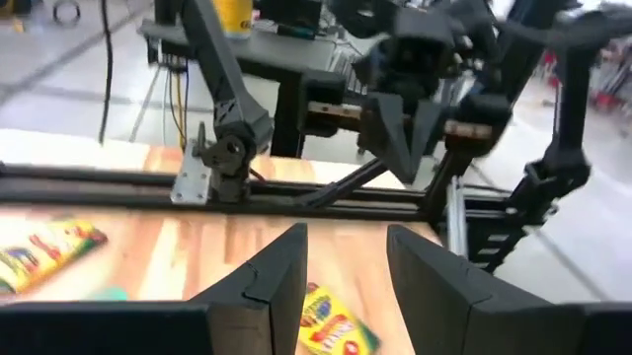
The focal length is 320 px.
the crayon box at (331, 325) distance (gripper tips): 12 in
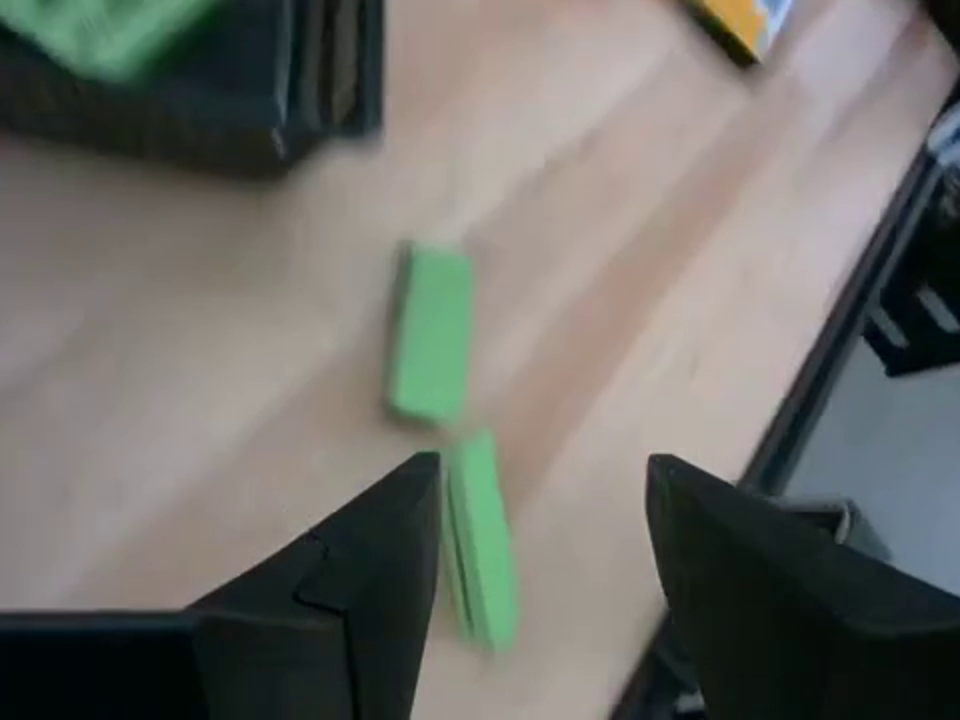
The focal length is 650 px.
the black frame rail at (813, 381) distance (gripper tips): 9 in
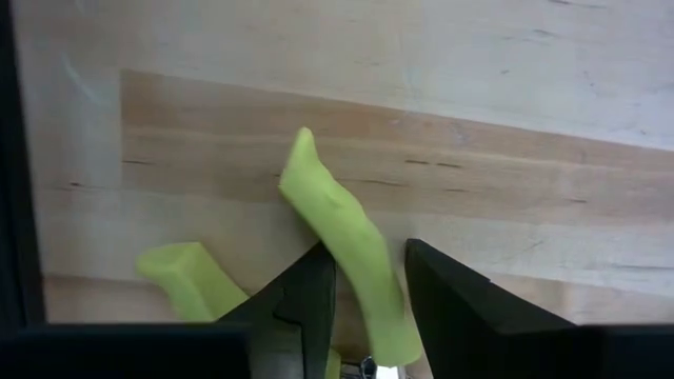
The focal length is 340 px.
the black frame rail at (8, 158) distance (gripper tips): 4 in
